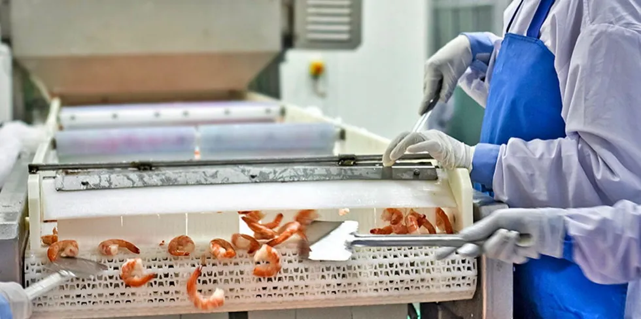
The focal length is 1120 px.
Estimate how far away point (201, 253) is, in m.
1.739
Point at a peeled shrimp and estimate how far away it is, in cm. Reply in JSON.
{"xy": [199, 297], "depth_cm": 171.3}
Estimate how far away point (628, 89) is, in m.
1.714
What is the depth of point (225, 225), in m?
1.850
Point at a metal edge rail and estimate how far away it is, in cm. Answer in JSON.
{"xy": [205, 163], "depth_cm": 189.2}
